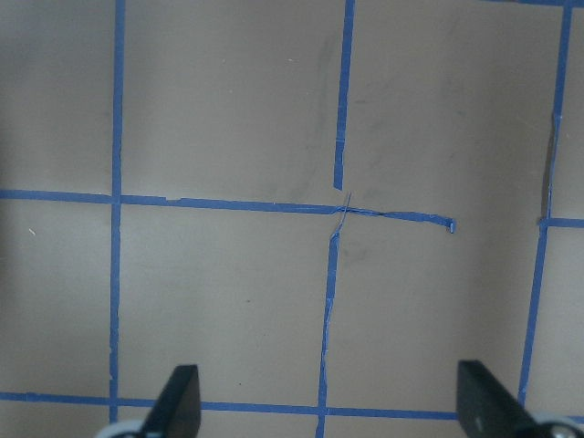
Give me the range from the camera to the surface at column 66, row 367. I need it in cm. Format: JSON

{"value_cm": 49.3}

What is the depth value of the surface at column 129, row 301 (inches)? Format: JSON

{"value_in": 19.1}

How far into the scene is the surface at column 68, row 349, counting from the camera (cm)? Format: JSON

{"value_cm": 49.0}

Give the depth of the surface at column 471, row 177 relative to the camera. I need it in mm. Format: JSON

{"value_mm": 475}

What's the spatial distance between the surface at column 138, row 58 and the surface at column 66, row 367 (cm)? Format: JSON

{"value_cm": 36.1}

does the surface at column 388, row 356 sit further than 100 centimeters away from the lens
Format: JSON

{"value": false}

